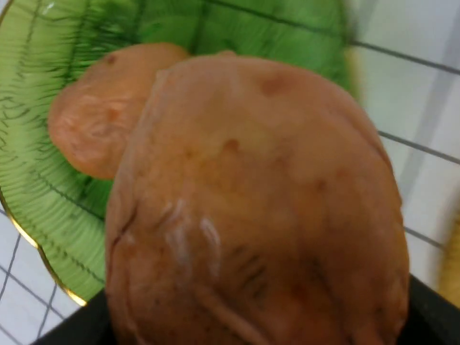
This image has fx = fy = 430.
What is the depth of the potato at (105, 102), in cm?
25.1
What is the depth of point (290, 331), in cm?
7.2
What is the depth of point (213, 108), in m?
0.078
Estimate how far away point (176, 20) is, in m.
0.290
